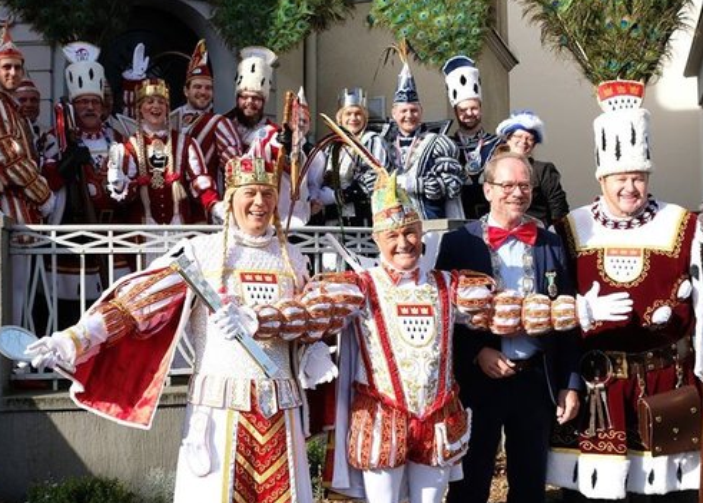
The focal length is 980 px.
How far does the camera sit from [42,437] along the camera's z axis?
5057 millimetres

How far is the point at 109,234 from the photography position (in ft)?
17.6

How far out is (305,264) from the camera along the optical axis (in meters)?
4.01

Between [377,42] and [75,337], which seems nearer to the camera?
[75,337]

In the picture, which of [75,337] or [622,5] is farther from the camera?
[622,5]

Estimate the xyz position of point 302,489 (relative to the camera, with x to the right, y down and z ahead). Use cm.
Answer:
(-19, 92, 379)

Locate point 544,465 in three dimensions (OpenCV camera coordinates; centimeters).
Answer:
(85, 94, 435)

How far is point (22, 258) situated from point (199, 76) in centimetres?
252

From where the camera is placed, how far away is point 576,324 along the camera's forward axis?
3.98m

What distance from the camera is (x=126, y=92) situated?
8.51 m

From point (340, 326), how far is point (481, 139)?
3.29 meters

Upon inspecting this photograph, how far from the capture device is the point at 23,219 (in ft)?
19.1

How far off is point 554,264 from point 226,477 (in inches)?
66.2

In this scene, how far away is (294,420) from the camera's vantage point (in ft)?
12.4

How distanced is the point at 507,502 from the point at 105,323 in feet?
6.69

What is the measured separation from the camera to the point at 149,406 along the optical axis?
3776 mm

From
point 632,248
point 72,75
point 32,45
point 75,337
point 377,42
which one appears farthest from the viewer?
point 377,42

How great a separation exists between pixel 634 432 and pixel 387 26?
5627mm

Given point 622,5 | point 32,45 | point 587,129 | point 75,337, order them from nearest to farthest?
point 75,337 < point 622,5 < point 32,45 < point 587,129

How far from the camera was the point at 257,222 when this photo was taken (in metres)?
3.79

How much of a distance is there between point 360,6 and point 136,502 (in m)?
10.5

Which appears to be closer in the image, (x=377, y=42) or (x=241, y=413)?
(x=241, y=413)

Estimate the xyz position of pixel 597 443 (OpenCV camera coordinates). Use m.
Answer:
(1.07, 0.84, 4.31)
